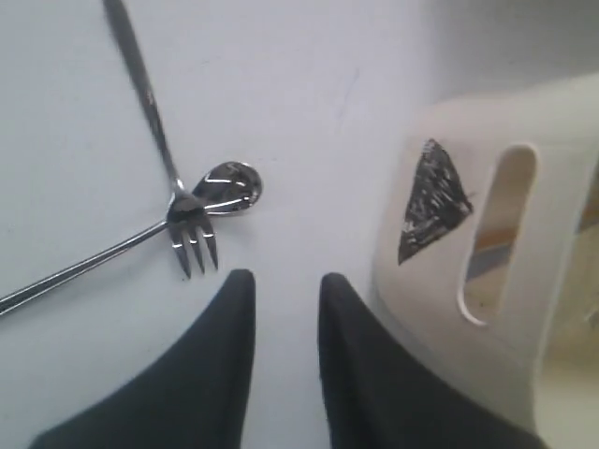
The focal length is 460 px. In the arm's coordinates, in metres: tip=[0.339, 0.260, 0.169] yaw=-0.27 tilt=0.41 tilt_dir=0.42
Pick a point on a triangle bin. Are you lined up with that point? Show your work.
Triangle bin: pixel (440, 200)
Spot straight below the gripper: (206, 232)
Offset right in the image ≈ 0.116 m
Offset up in the image ≈ 0.024 m
Image right, in the arm's axes = (cos(yaw), sin(yaw)) = (cos(-0.27), sin(-0.27)) = (0.964, -0.267)
Image up, in the arm's axes = (-sin(yaw), cos(yaw)) = (0.267, 0.964)
Move = offset right * image right + offset up * image up = 0.116 * (0.964, -0.267) + 0.024 * (0.267, 0.964) = (0.118, -0.008) m
Goal = tip + move = (0.339, 0.260) + (0.118, -0.008) = (0.457, 0.252) m
Distance to move = sqrt(0.118^2 + (-0.008)^2) = 0.118 m
Lined up (within 0.02 m)? 0.118 >= 0.02, so no
